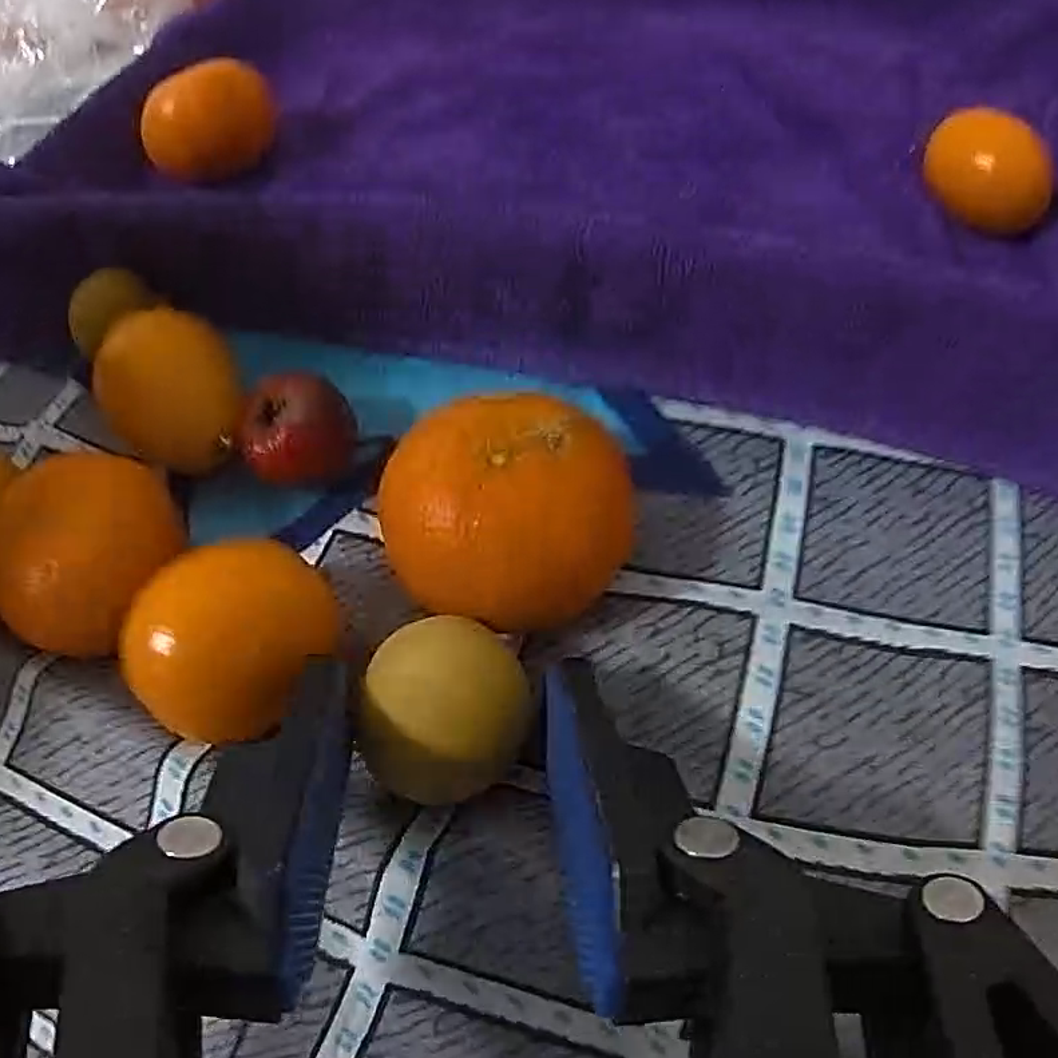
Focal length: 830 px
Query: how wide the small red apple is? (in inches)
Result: approx. 0.9 inches
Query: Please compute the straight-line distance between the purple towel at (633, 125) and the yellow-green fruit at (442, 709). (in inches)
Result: approx. 7.1 inches
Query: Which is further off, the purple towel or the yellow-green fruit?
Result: the purple towel
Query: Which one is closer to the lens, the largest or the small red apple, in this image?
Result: the largest
